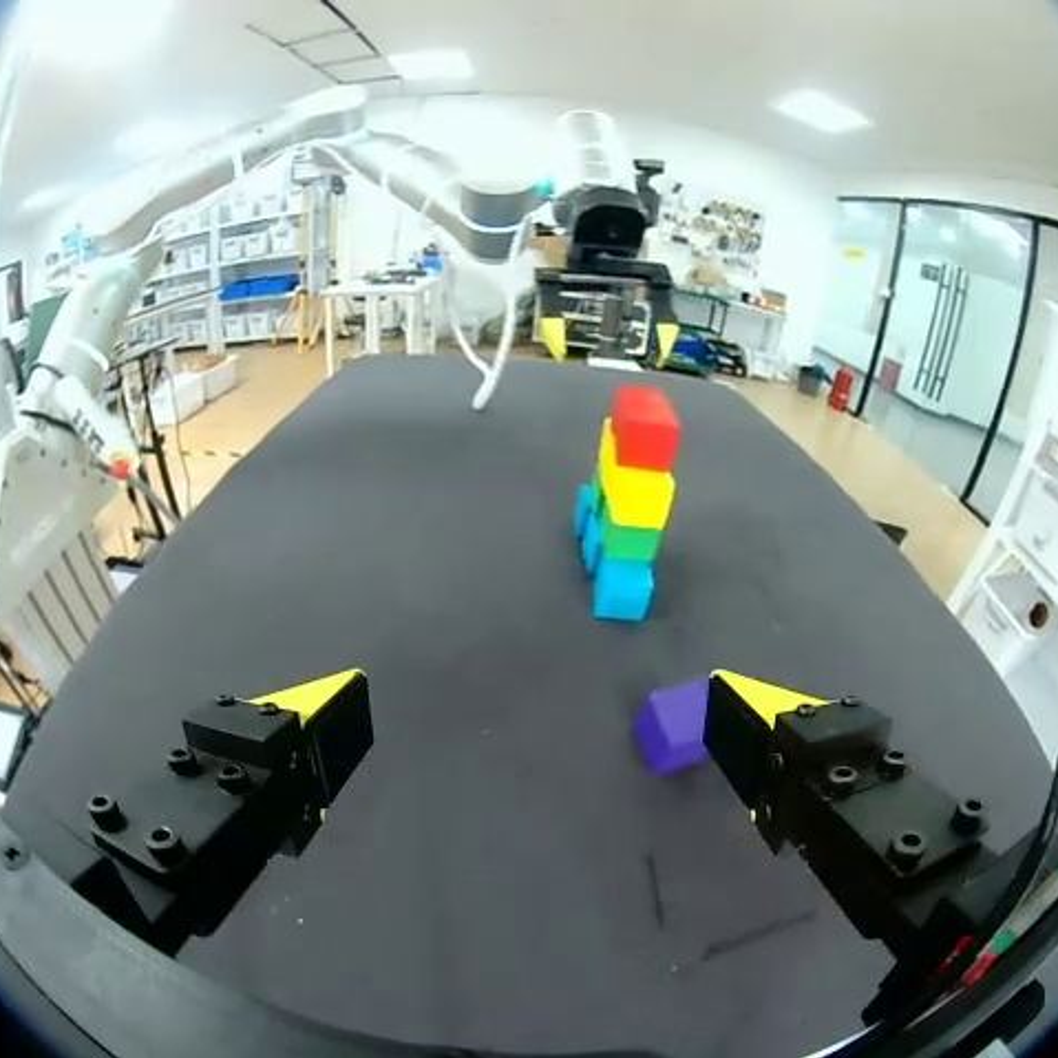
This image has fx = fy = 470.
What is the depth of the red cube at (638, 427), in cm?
26.0
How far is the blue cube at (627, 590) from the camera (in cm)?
28.0
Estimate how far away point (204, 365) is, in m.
2.56
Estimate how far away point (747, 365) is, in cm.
442.3
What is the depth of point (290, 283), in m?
3.61
